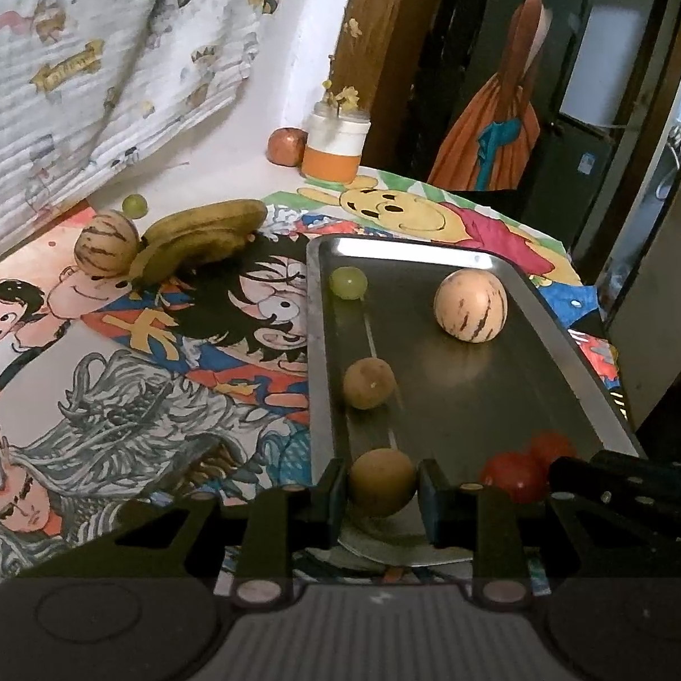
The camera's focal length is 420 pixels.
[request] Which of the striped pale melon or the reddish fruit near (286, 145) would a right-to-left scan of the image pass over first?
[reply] the striped pale melon
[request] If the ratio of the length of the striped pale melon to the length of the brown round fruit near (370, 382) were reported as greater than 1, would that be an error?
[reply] no
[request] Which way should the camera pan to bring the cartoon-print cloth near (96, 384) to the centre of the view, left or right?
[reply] left
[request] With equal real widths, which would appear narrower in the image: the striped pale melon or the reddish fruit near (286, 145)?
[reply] the reddish fruit
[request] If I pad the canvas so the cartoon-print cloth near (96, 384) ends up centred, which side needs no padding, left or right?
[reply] right
